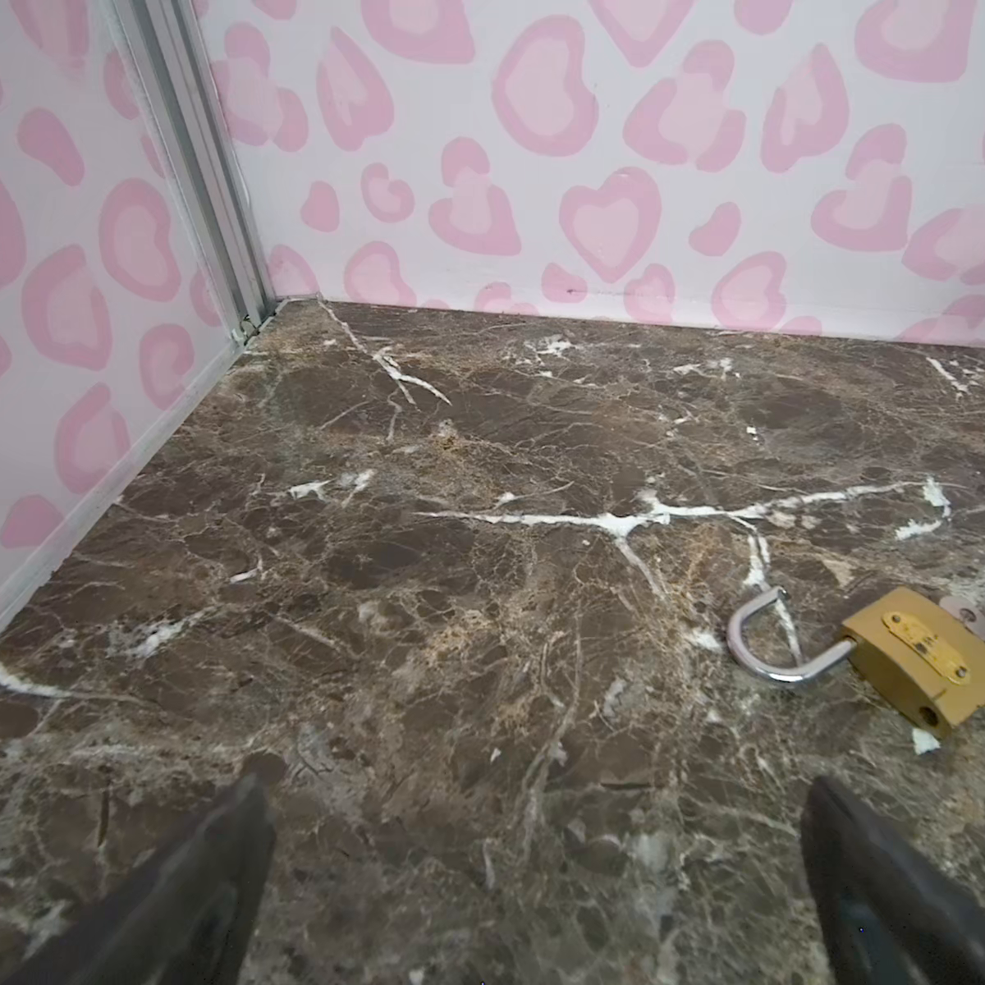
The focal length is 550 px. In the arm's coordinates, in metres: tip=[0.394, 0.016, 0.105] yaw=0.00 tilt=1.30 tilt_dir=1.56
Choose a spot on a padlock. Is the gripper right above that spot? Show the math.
Padlock: at (915, 648)
Spot straight below the gripper: (518, 948)
Gap right in the picture ≈ 0.151 m
Gap up in the picture ≈ 0.081 m
Picture right, in the arm's axes = (cos(yaw), sin(yaw)) = (cos(0.00), sin(0.00)) = (1.000, 0.000)
Picture up, in the arm's axes = (-sin(yaw), cos(yaw)) = (0.000, 1.000)
Move = gap right × picture right + gap up × picture up = 0.151 × (1.000, 0.000) + 0.081 × (0.000, 1.000) = (0.151, 0.081) m
New position = tip + move = (0.394, 0.016) + (0.151, 0.081) = (0.545, 0.097) m
Distance to move = √(0.151² + 0.081²) = 0.171 m
Lined up (within 0.02 m)? 0.171 ≥ 0.02, so no
